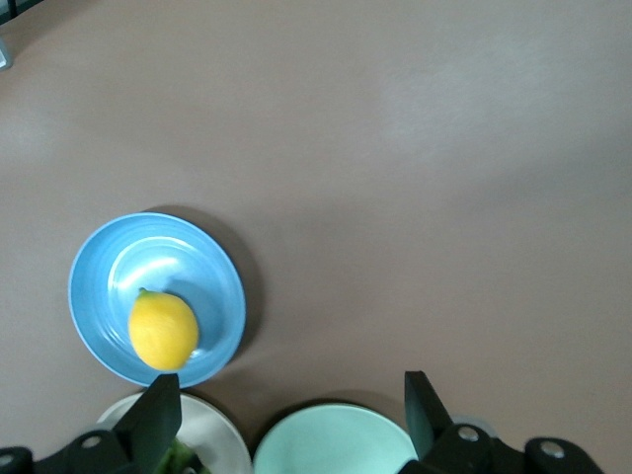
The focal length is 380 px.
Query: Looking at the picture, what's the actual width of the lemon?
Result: About 0.070 m
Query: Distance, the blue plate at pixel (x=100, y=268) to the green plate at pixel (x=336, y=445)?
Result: About 0.336 m
